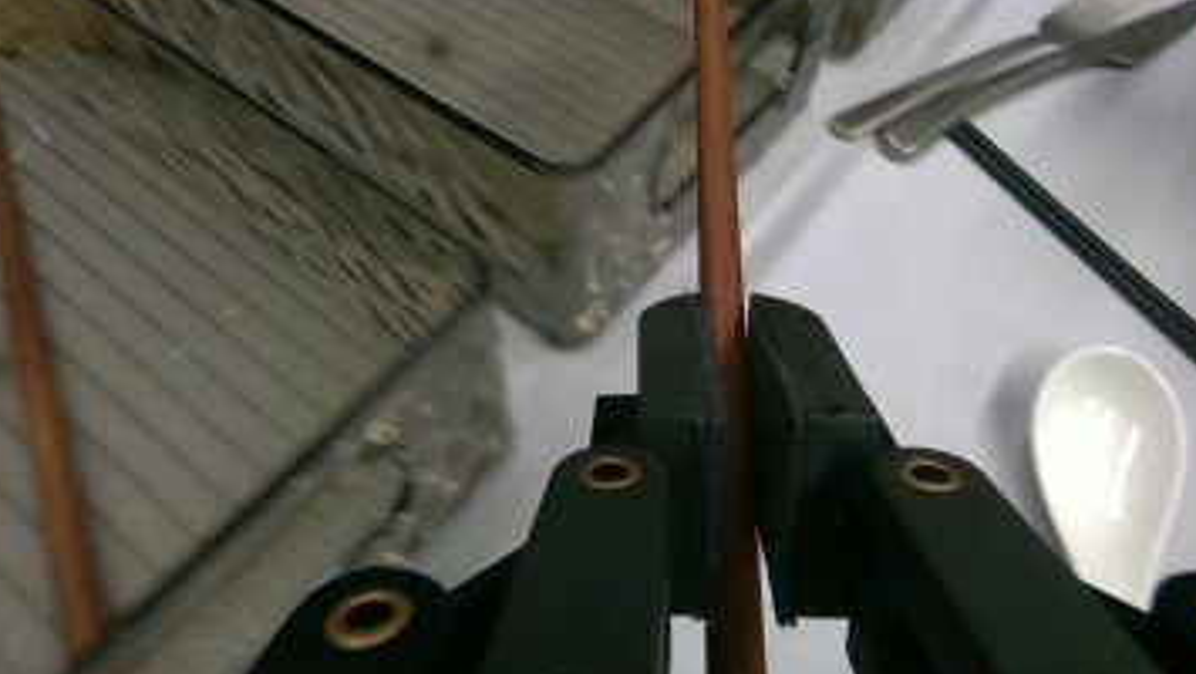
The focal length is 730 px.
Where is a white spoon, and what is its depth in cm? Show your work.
Location: (1110, 426)
Edges: (1039, 478), (1180, 478)
Size in the image = 1180 - 1039 = 141 px
Physical size ≈ 4.0 cm
Depth = focal length * physical size / size in the image = 730 * 4.0 / 141 = 20.7 cm
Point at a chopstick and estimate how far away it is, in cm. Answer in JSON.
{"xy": [82, 615], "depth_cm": 16.5}
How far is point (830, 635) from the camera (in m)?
0.181
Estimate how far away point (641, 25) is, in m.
0.304
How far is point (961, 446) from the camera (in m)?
0.212
